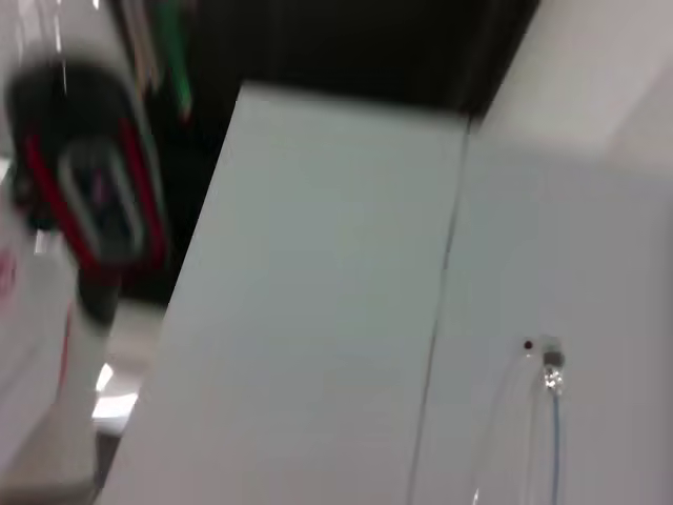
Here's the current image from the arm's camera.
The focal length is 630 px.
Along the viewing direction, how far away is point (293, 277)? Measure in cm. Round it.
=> 88 cm
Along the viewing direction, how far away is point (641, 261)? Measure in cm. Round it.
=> 87 cm
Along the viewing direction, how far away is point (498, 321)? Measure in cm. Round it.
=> 85 cm
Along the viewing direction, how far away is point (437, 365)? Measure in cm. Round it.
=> 83 cm
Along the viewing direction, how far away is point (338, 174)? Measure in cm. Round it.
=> 93 cm
